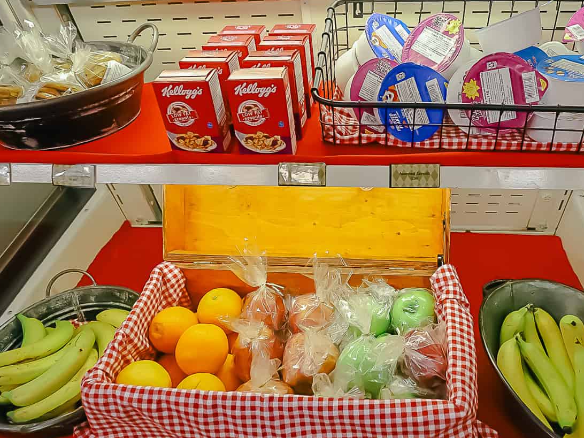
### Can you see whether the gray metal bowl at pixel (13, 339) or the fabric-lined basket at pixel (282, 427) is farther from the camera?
The gray metal bowl.

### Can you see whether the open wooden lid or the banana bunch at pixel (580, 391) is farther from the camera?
The open wooden lid.

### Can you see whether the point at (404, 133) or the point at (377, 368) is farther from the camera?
The point at (377, 368).

